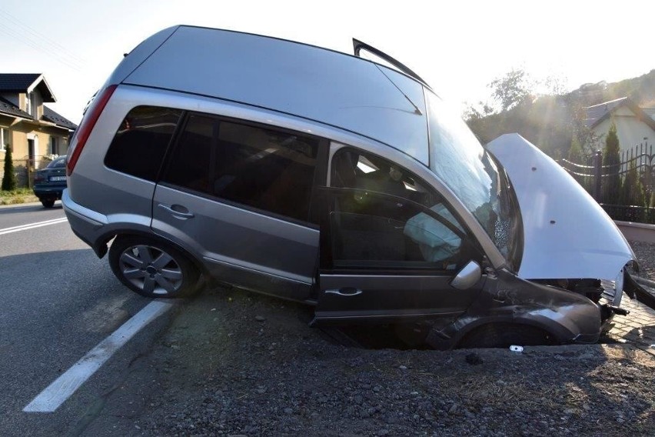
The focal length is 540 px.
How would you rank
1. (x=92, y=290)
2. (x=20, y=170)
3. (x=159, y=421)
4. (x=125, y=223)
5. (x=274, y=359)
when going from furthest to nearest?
(x=20, y=170) → (x=92, y=290) → (x=125, y=223) → (x=274, y=359) → (x=159, y=421)

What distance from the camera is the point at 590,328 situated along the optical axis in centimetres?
401

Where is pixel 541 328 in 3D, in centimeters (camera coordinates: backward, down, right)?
(-393, 79, 155)

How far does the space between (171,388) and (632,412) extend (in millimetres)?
2742

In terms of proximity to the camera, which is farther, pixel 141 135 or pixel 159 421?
pixel 141 135

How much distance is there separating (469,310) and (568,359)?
28.6 inches

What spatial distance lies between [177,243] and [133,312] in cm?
87

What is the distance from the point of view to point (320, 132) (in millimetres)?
4031

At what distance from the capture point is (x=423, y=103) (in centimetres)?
459

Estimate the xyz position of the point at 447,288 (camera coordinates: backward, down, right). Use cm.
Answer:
(-390, 50, 86)

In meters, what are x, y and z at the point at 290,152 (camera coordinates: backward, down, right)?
(-4.17, -0.50, -0.28)

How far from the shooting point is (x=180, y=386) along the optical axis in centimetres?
346

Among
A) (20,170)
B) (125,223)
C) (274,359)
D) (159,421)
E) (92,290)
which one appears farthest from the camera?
(20,170)

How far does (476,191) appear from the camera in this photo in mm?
4109

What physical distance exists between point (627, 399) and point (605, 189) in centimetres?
855

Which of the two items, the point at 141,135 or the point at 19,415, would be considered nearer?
the point at 19,415

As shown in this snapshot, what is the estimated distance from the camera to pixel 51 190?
1683cm

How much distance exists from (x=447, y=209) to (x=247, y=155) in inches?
63.7

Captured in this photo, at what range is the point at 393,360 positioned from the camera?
379 centimetres

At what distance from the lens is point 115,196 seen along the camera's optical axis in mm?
4605

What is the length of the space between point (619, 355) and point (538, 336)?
56 centimetres

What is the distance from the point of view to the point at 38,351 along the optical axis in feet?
13.0

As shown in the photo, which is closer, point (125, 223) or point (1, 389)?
point (1, 389)
